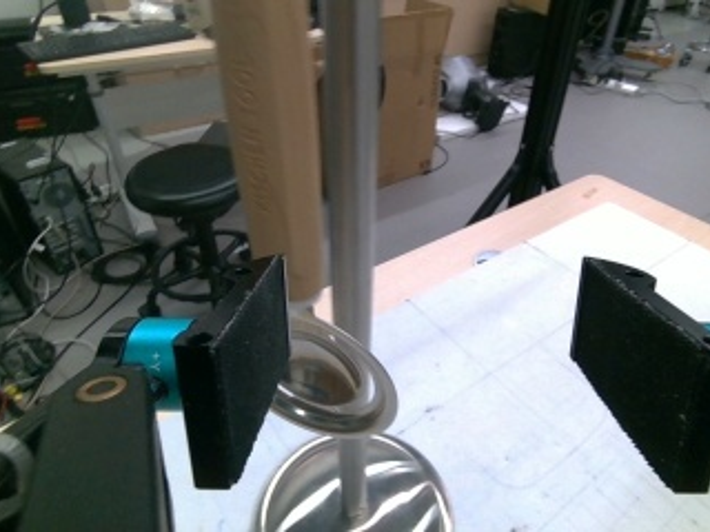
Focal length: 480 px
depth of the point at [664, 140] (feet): 7.9
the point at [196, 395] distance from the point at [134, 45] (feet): 5.1
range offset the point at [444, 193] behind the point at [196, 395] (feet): 6.4
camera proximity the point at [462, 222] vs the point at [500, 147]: point at [462, 222]
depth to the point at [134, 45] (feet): 4.5
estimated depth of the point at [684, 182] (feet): 6.8
